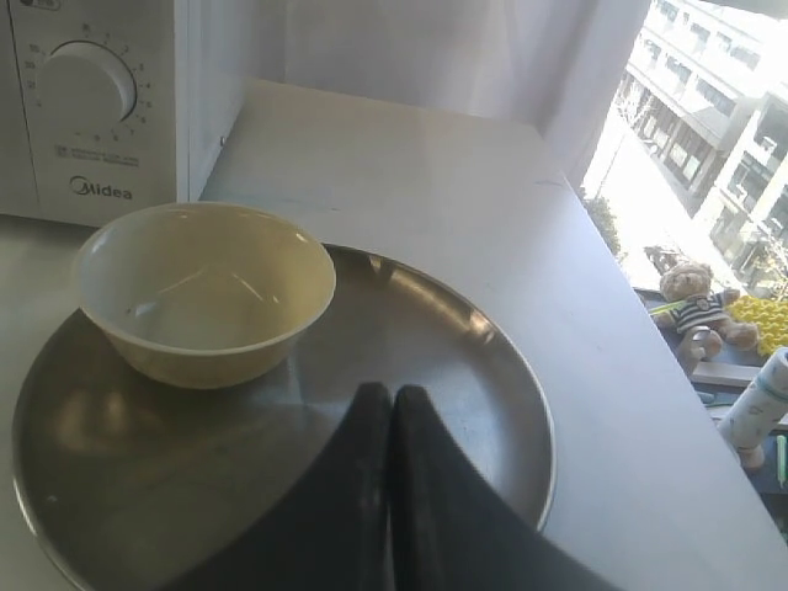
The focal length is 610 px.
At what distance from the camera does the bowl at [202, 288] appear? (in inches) 14.7 inches
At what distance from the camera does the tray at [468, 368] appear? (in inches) 14.3 inches
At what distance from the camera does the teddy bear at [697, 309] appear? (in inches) 59.8 inches
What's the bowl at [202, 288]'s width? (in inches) 4.7 inches
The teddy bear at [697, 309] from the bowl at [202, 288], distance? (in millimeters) 1444 millimeters
